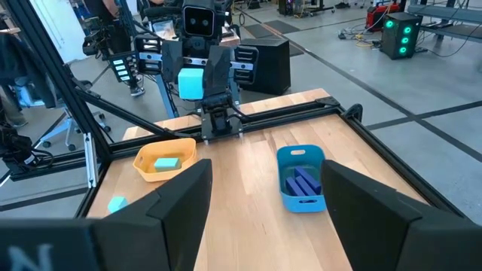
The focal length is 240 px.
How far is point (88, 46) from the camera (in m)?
1.590
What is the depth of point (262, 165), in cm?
62.1
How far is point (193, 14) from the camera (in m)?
0.361
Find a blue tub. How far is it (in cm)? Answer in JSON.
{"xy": [300, 155], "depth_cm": 57.8}
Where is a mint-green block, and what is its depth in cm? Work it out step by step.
Location: (166, 164)
Edge pixels: (154, 165), (181, 165)
Apparent size = 181 - 154 = 27 px
Real size ≈ 6.9 cm
Distance from the camera = focal length * real size / apparent size = 240 * 6.9 / 27 = 61.3 cm
